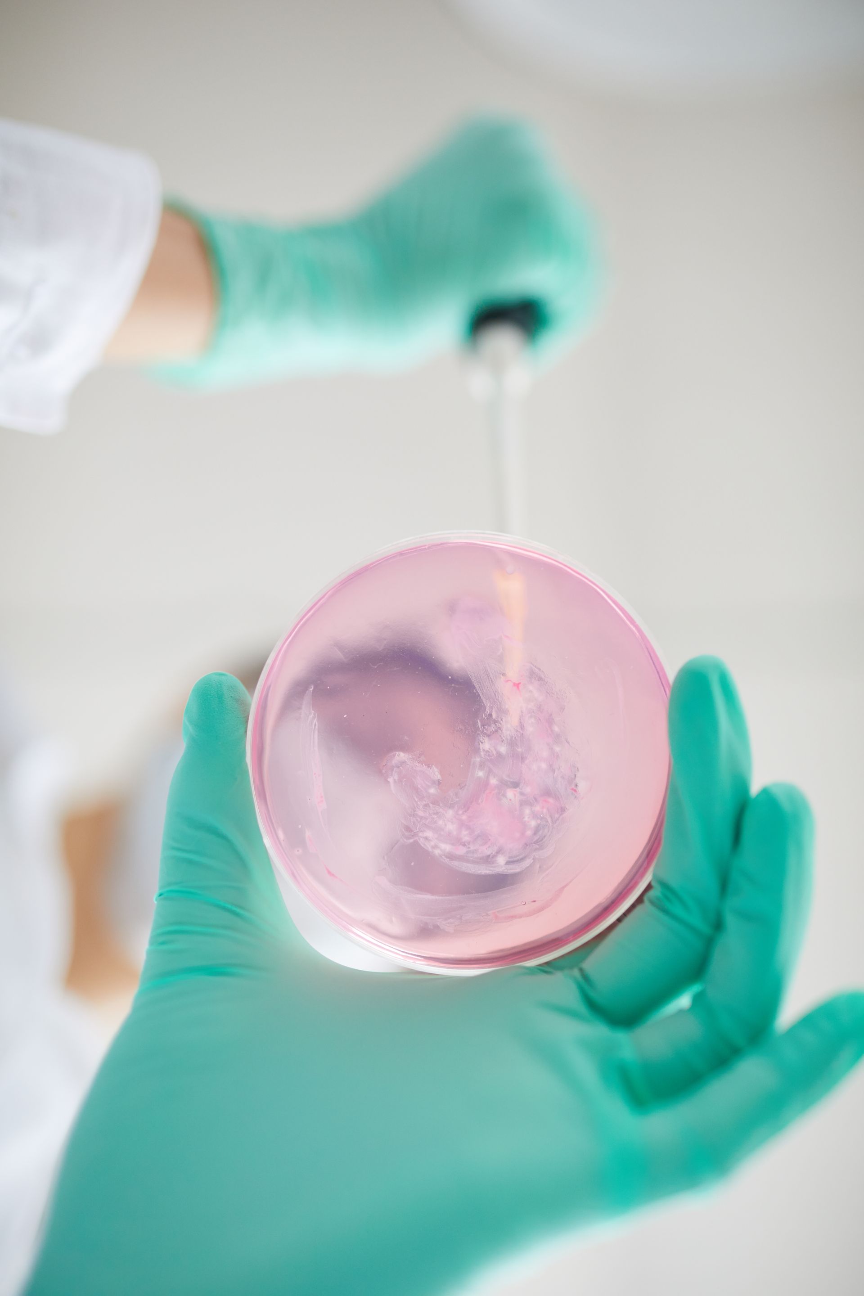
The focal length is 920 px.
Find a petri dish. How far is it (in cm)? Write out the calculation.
Pixel: (459, 758)
Opposite edges: (381, 968), (537, 548)
Span in pixels = sqrt((537 - 381)^2 + (968 - 548)^2) = 448 px
True span: about 8.9 cm
Distance = focal length * true span / span in pixels = 920 * 8.9 / 448 = 18.3 cm
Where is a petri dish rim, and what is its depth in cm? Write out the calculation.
Pixel: (355, 932)
Opposite edges: (406, 539), (499, 967)
Span in pixels = sqrt((499 - 406)^2 + (967 - 539)^2) = 438 px
True span: about 8.9 cm
Distance = focal length * true span / span in pixels = 920 * 8.9 / 438 = 18.7 cm
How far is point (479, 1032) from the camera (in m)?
0.175
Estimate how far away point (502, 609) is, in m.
0.181
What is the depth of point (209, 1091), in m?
0.177
